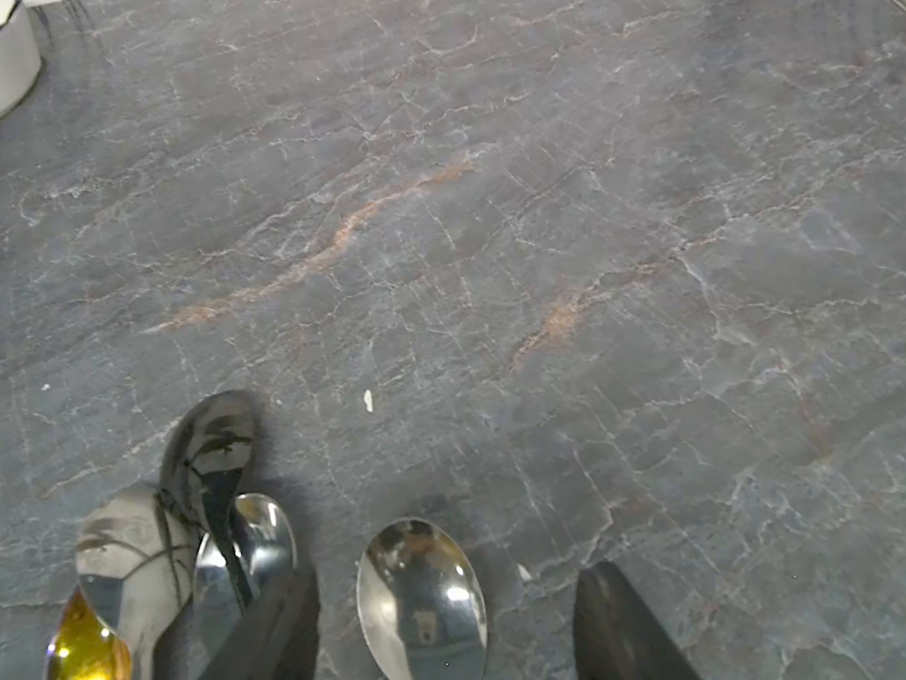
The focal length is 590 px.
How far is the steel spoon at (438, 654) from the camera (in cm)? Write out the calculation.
Real size ~ 3.3 cm
Opposite edges: (376, 661), (485, 649)
Size in pixels = sqrt((485 - 376)**2 + (661 - 649)**2) = 110 px
Depth = focal length * real size / size in pixels = 590 * 3.3 / 110 = 17.7 cm
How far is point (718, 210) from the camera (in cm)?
27.5
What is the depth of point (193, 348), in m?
0.261
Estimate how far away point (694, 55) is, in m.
0.345
